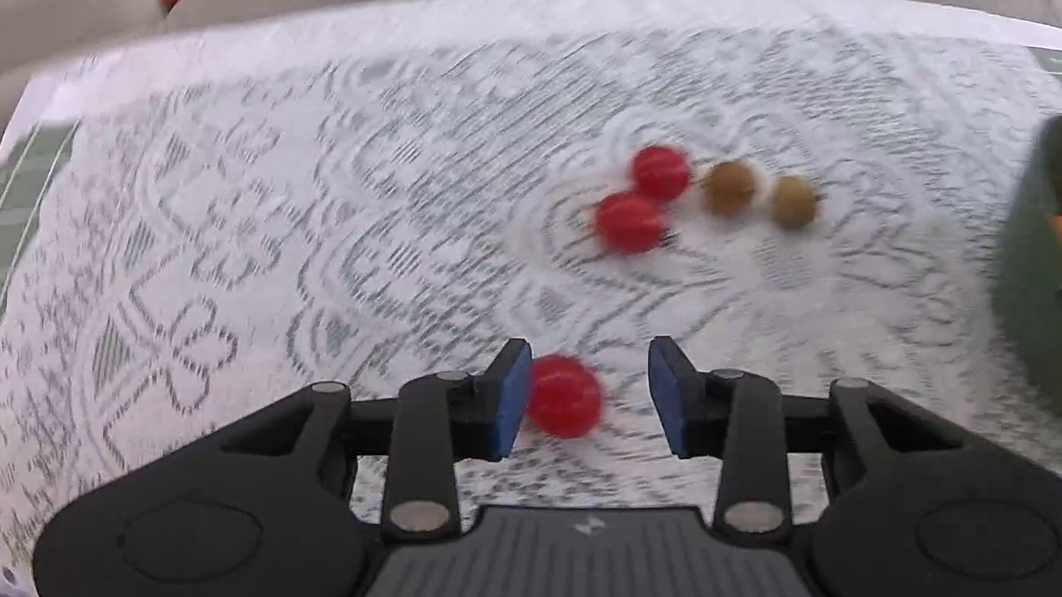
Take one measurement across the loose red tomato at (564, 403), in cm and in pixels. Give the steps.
Real span: about 3.1 cm
Opposite edges: (560, 438), (571, 355)
Apparent span = sqrt((571 - 560)^2 + (438 - 355)^2) = 84 px
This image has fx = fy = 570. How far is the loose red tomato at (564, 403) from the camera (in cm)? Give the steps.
Depth = focal length * real span / apparent span = 570 * 3.1 / 84 = 21.0 cm
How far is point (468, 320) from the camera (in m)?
0.237
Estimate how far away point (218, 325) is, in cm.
22.0
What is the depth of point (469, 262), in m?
0.257
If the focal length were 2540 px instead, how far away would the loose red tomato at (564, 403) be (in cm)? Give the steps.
Depth = focal length * real span / apparent span = 2540 * 3.1 / 84 = 93.7 cm
